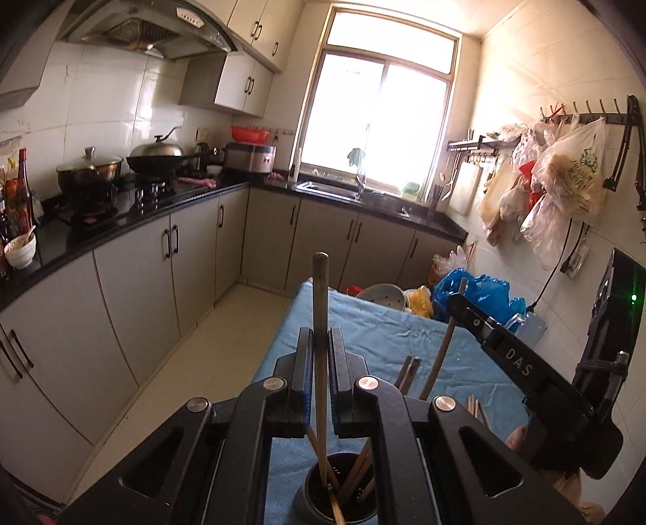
[request] Depth of the spot at pixel column 235, row 67 from the viewer?
[reply] Approx. 110.3 centimetres.
[request] Now determine: the spot at pixel column 154, row 218 or the spot at pixel column 255, row 188, which is farther from the camera?
[reply] The spot at pixel column 255, row 188.
[request] Estimate the distance between the camera and the spot at pixel column 498, row 126.
[reply] Approx. 103.0 centimetres.
